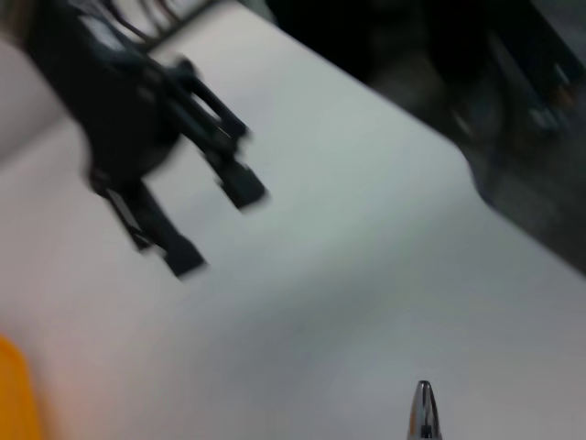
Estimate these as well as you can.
Query: How far off is point 570,280 from whoever took this picture? Roughly is fine. Don't use digits.
Result: thirty-seven centimetres
Query: Depth check: is point 414,265 in front of point 552,379 from the camera's point of view?
Result: no
Query: How far into the scene is point 330,341, counting from the camera? Roughly is fine. Don't use digits.
Result: forty-one centimetres
Query: Which is at a greater distance from the camera, point 16,351 or point 454,340?
Result: point 16,351
Query: What's the straight distance from point 552,379 over to point 330,341? Roughly is fine. Don't use digits.
Result: fifteen centimetres
Query: Between point 570,280 and point 414,265, what's the distance? Roughly is fine. Don't use digits.
Result: eleven centimetres
